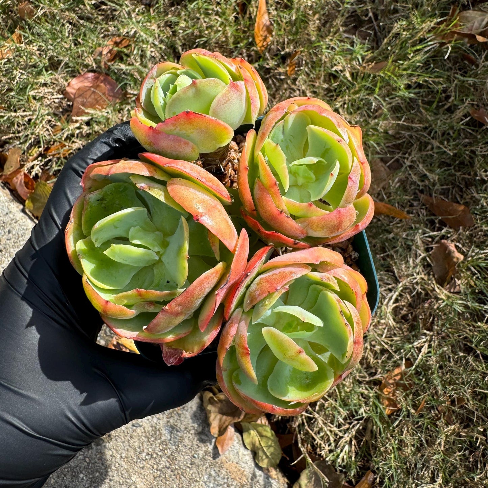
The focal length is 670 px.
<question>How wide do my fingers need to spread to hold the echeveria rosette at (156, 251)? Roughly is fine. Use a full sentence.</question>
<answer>The real width of the echeveria rosette at (156, 251) is roughly 7cm.</answer>
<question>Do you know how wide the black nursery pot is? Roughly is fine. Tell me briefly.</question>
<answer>The breadth of the black nursery pot is about 10cm.</answer>
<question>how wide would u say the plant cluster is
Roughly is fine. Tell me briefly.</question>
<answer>Width-wise, the plant cluster comes in at 13cm.</answer>
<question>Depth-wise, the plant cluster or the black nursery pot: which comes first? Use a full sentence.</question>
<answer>Weighing the plant cluster against the black nursery pot for camera distance, the nearer is the plant cluster.</answer>
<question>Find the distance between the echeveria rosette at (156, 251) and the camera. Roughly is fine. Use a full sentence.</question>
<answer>In camera coordinates, the echeveria rosette at (156, 251) has a depth of 24cm.</answer>
